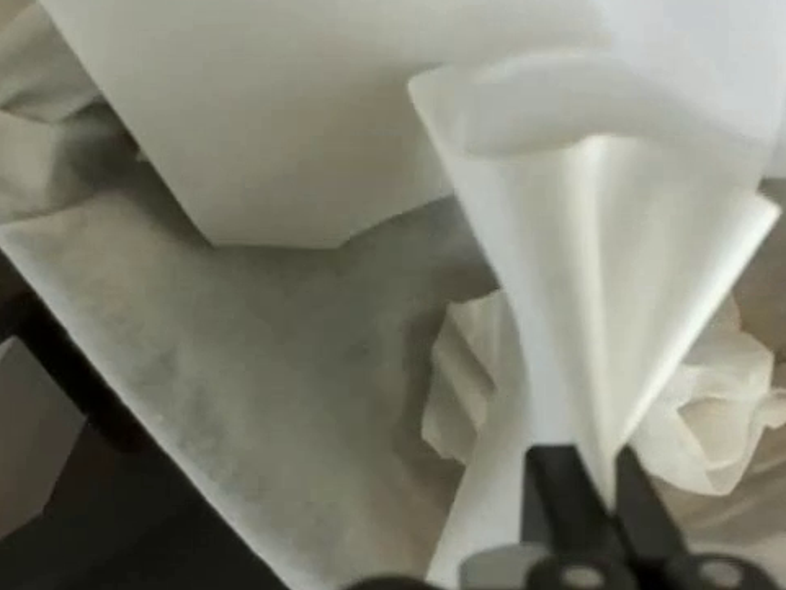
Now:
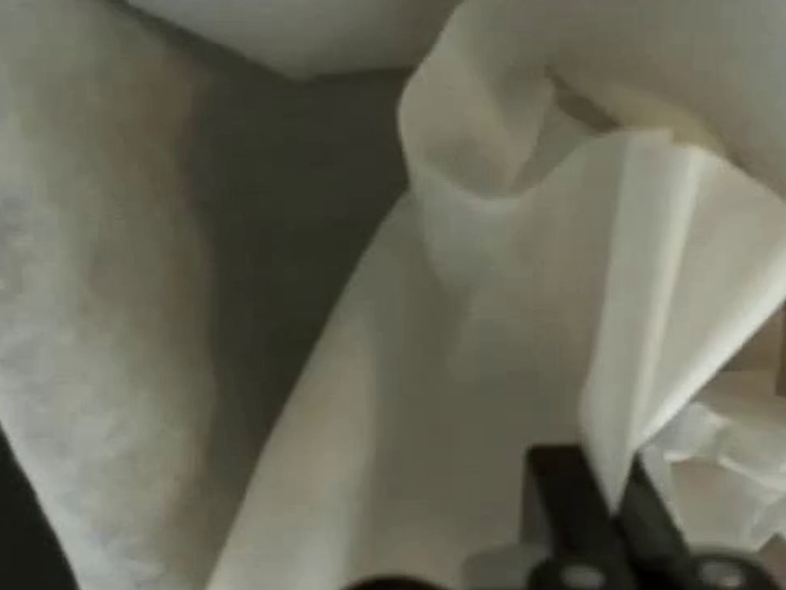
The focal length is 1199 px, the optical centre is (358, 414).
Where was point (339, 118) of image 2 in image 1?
[371, 258]
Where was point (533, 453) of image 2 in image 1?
moved
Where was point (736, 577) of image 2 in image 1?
on the gripper
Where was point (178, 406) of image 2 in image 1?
[340, 480]
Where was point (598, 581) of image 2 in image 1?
on the gripper
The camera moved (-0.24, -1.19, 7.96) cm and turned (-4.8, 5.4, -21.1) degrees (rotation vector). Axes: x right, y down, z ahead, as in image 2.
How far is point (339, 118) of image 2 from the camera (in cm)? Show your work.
Match in image 1: (371, 258)
Lens distortion: small
With the camera's turn undone = (371, 258) rotated by (4.8, -5.4, 21.1) degrees = (334, 151)
Parallax in y = 151 - 118 = 33 px
Pixels from centre = 151 - 414 = -263 px
Depth = (focal length × move down - pixels from centre × move ahead) / parallax = (1199 × (-1.19) - (-263) × 7.96) / 33 = (-1426.81 - (-2093.48)) / 33 = 666.67 / 33 = 20.2 cm
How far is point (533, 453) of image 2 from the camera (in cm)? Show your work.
Match in image 1: it moved, so can't triangulate
Estimated depth ≈ 16.4 cm
